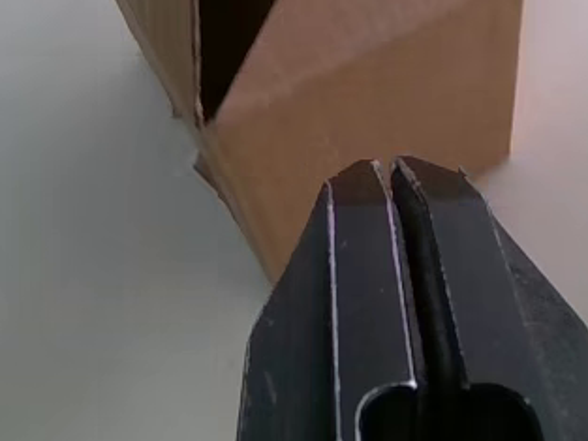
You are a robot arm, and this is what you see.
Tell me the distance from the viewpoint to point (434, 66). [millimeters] Depth: 144 mm.
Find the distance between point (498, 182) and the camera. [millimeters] Its depth is about 176 mm.
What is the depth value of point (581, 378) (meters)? About 0.063 m from the camera.
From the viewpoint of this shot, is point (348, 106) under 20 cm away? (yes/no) Yes.
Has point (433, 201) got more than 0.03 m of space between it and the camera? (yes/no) Yes.
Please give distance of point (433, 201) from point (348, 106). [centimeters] ~6.5 cm
